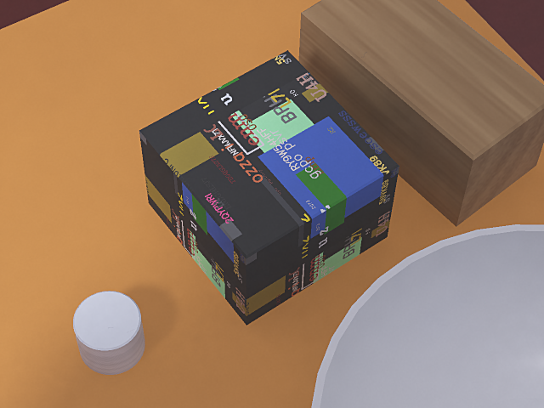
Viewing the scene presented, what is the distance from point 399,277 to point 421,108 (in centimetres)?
8.2

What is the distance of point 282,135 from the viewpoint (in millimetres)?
491

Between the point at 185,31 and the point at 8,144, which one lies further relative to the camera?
the point at 185,31

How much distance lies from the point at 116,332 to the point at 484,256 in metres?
0.15

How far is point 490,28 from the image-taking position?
0.60 metres

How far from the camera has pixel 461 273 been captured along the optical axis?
0.48 m

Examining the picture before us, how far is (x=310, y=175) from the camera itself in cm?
48.0

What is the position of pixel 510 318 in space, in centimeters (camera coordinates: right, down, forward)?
(9.7, 4.7, 48.7)

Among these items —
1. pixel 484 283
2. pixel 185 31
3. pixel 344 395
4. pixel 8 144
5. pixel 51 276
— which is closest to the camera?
pixel 344 395

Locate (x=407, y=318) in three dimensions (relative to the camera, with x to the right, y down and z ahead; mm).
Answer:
(54, 45, 473)

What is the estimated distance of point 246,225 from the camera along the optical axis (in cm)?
46.6

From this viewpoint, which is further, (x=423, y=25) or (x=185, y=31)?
(x=185, y=31)

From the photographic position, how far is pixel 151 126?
49.3cm

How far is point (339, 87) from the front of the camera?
0.55 m

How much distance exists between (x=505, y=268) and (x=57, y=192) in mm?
203

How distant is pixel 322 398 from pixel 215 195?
95 millimetres

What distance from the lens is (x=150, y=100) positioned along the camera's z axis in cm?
57.1
